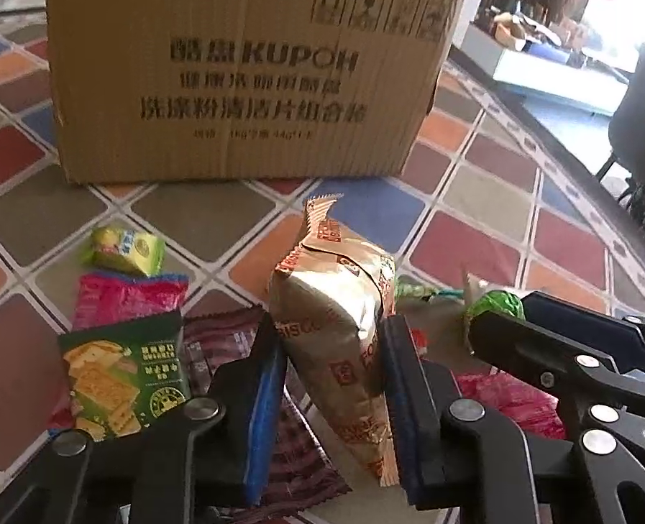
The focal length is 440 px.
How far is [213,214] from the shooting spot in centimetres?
25.2

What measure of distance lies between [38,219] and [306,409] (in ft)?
0.60

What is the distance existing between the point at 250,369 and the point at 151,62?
0.17 metres

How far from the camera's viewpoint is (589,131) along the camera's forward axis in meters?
2.46

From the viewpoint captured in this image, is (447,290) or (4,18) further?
(4,18)

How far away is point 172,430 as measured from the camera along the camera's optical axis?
0.08 meters

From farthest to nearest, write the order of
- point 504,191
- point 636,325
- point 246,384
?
point 504,191, point 636,325, point 246,384

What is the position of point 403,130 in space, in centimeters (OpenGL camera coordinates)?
(5.3, 8.5, -27.4)

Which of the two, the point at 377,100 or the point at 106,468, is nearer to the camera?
the point at 106,468

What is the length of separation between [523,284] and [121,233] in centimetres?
23.9

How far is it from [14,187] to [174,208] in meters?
0.11

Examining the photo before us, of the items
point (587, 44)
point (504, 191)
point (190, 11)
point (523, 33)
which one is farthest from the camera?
point (587, 44)

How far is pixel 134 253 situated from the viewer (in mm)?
204

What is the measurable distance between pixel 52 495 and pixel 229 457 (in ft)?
0.11

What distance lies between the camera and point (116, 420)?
0.459 ft

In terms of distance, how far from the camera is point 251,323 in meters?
0.20

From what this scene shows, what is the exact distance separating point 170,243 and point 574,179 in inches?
14.63

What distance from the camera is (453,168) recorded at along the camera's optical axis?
0.34 meters

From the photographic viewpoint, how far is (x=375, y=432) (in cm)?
12.2

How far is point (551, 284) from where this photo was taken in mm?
270

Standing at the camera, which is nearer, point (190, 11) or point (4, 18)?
point (190, 11)

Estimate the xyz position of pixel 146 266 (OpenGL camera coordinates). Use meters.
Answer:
(-0.087, -0.003, -0.208)

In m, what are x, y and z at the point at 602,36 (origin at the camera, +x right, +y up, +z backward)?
(1.970, 1.525, -2.334)
